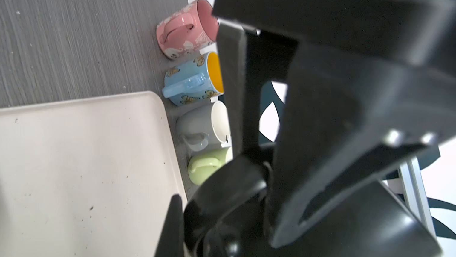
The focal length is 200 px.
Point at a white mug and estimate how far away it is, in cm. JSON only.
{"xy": [203, 128], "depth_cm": 38.6}
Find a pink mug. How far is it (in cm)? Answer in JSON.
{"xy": [187, 30], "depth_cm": 39.4}
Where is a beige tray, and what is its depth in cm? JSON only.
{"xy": [54, 181], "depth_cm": 23.7}
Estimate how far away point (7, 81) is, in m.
0.221
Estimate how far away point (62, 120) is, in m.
0.255
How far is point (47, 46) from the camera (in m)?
0.260
